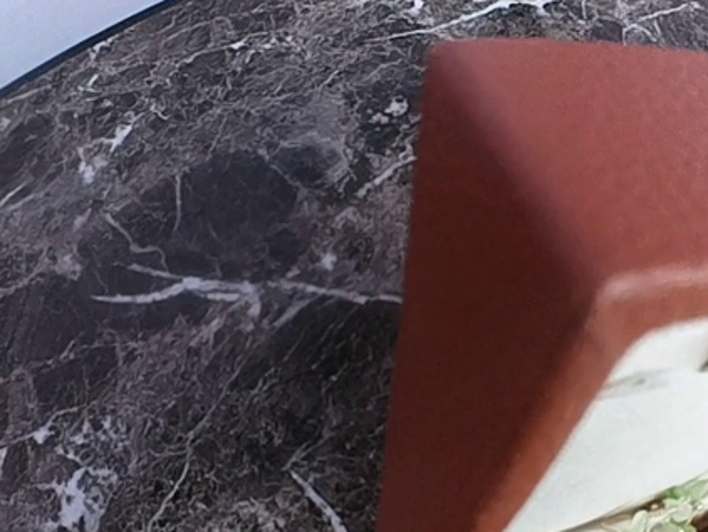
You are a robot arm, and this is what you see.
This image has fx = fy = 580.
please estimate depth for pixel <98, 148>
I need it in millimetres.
297
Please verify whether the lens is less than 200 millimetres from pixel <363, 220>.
no
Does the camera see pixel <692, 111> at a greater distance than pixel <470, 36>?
no
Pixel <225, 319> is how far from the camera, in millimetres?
256
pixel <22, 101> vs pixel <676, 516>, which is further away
pixel <22, 101>
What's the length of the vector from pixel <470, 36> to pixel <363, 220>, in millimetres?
170
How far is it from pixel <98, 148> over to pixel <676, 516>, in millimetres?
314
